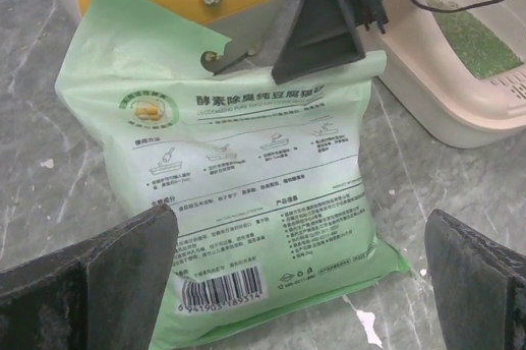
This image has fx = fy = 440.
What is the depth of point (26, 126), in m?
0.46
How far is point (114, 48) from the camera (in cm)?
38.6
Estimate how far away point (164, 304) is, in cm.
32.7
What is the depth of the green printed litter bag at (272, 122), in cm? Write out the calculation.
Physical size ≈ 24.4 cm
Edge pixels: (110, 180), (370, 89)
Size in the image = sqrt((370 - 110)^2 + (180 - 89)^2) = 275 px
Distance = focal length * physical size / size in the image = 440 * 24.4 / 275 = 39.0 cm
